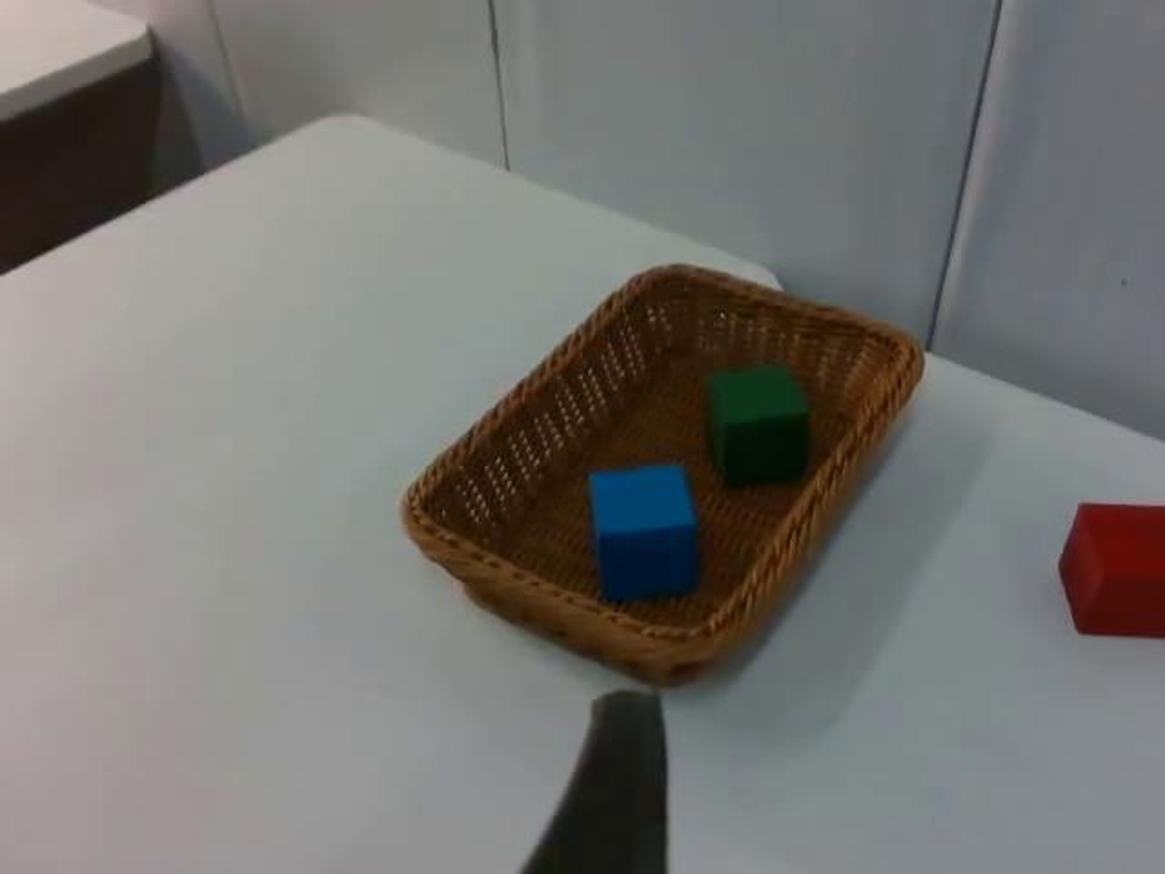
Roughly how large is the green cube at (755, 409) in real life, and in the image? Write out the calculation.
Real size ≈ 6.8 cm
Opposite edges: (751, 368), (765, 484)
Apparent size = sqrt((765 - 751)^2 + (484 - 368)^2) = 117 px
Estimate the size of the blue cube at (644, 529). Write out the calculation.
Real size ≈ 6.8 cm
Opposite edges: (639, 469), (650, 596)
Apparent size = sqrt((650 - 639)^2 + (596 - 469)^2) = 127 px
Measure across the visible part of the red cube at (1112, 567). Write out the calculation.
Real size ≈ 6.6 cm
Opposite edges: (1112, 505), (1112, 634)
Apparent size = 634 - 505 = 129 px
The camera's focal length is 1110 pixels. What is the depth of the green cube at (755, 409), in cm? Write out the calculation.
Distance = focal length * real size / apparent size = 1110 * 6.8 / 117 = 64.5 cm
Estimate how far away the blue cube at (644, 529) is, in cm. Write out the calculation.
Distance = focal length * real size / apparent size = 1110 * 6.8 / 127 = 59.4 cm
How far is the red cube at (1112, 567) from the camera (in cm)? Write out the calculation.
Distance = focal length * real size / apparent size = 1110 * 6.6 / 129 = 56.8 cm
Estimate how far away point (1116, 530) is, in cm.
56.3
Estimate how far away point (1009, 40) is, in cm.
63.7
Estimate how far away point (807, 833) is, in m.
0.500
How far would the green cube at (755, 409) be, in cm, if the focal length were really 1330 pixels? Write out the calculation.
Distance = focal length * real size / apparent size = 1330 * 6.8 / 117 = 77.3 cm
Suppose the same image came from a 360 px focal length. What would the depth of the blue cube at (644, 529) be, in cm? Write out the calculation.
Distance = focal length * real size / apparent size = 360 * 6.8 / 127 = 19.3 cm
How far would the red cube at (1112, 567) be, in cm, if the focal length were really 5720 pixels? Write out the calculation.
Distance = focal length * real size / apparent size = 5720 * 6.6 / 129 = 292.7 cm
